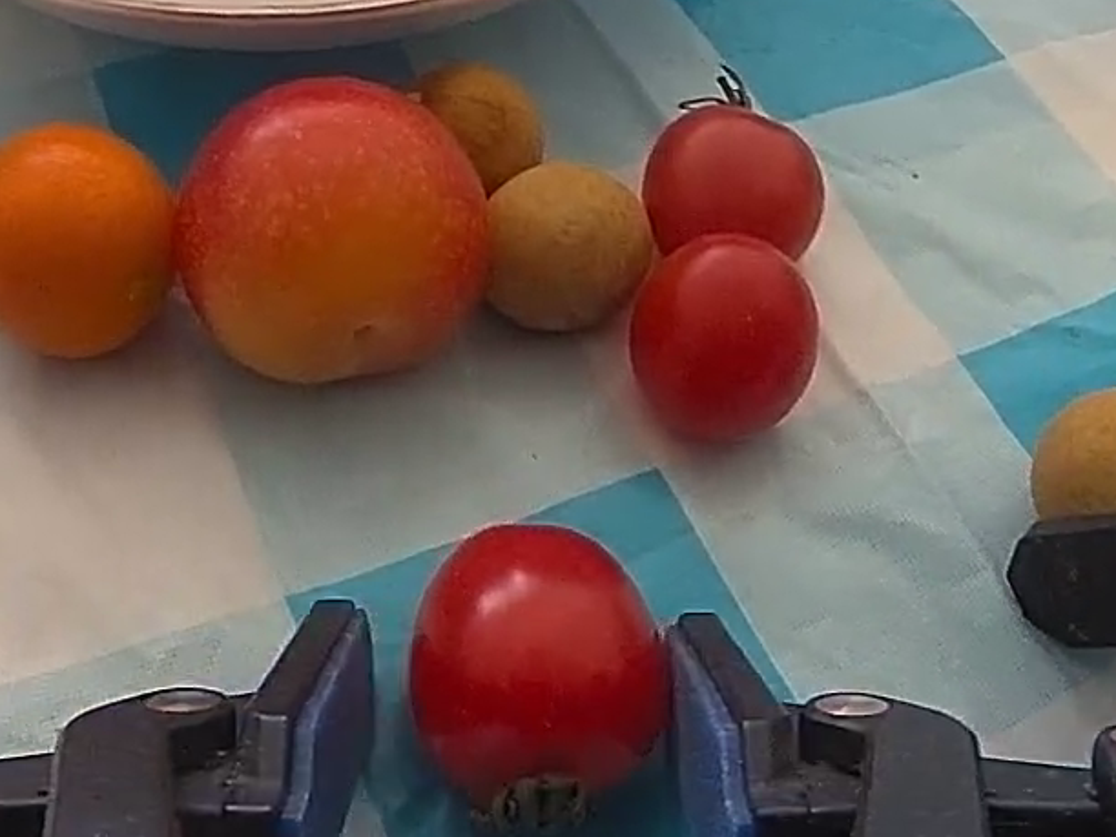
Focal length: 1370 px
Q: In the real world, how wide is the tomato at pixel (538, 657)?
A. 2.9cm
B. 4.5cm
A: A.
